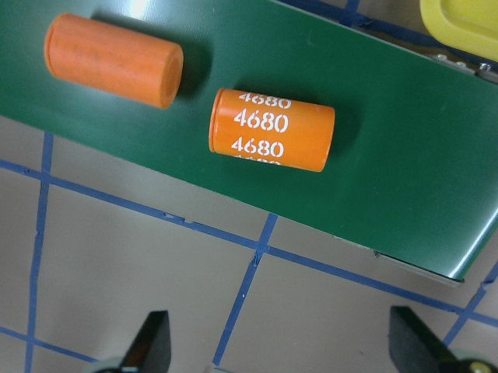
find the forward offset of the orange cylinder at <120, 61> from the fingertips along the approach axis
In mm, please.
Answer:
97
how far sideways is the orange cylinder at <120, 61> from the tool tip
In mm, please. Count right as positive.
Answer:
-100
